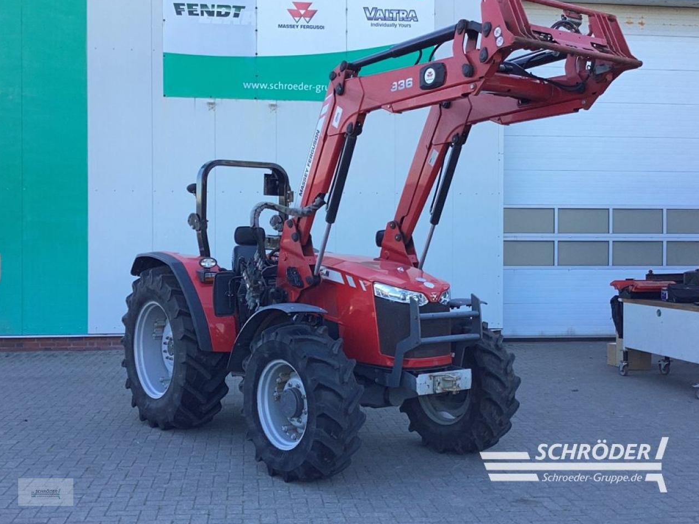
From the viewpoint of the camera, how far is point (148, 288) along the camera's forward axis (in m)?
6.88

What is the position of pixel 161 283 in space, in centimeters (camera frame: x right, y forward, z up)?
(-165, 674, -19)

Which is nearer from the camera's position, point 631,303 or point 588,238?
point 631,303

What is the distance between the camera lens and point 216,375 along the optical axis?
652 cm

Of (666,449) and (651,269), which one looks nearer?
(666,449)

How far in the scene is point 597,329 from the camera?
1207 centimetres

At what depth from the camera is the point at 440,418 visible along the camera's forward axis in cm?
625

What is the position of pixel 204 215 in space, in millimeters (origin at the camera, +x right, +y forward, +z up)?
(-1286, 6833, 408)

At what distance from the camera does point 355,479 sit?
5.52 metres

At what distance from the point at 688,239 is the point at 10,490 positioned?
1072cm

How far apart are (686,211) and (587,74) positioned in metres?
8.11

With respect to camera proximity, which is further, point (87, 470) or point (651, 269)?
point (651, 269)

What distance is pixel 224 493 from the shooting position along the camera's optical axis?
16.9ft

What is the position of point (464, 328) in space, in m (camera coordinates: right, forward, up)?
(0.88, 5.87, -0.51)

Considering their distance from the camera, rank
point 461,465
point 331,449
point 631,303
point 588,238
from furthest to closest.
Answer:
point 588,238 → point 631,303 → point 461,465 → point 331,449

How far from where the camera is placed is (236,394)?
830cm

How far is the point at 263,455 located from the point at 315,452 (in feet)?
1.94

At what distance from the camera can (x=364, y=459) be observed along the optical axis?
19.7 feet

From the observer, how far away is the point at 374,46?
35.6ft

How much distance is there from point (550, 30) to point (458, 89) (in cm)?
66

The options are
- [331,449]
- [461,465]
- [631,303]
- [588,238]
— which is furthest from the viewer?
[588,238]

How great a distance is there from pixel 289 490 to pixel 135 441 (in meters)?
1.79

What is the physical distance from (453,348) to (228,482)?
1905 mm
